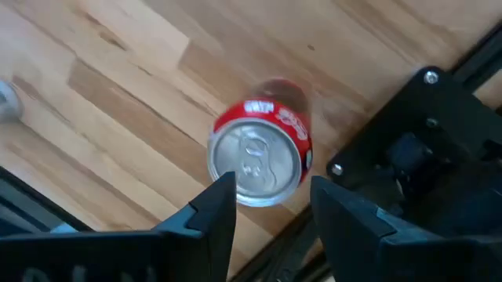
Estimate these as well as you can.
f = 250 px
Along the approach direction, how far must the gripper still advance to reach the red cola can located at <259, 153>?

1.3 in ahead.

